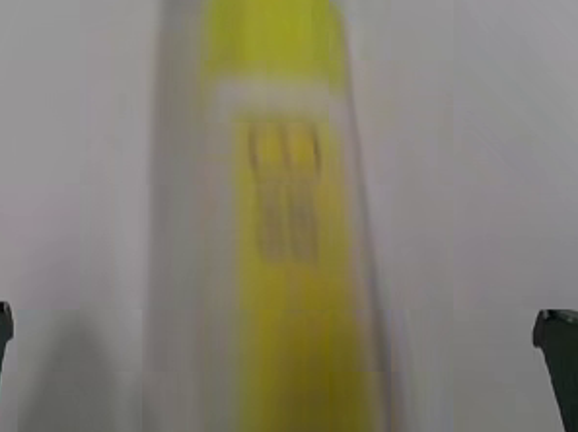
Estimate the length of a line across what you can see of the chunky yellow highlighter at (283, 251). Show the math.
Real size ≈ 2.7 cm
Endpoints: (210, 260), (367, 242)
Size in the image = √((367 - 210)² + (260 - 242)²) = 158 px
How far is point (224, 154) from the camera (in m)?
0.139
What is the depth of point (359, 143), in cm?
14.9
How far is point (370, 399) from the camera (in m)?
0.117
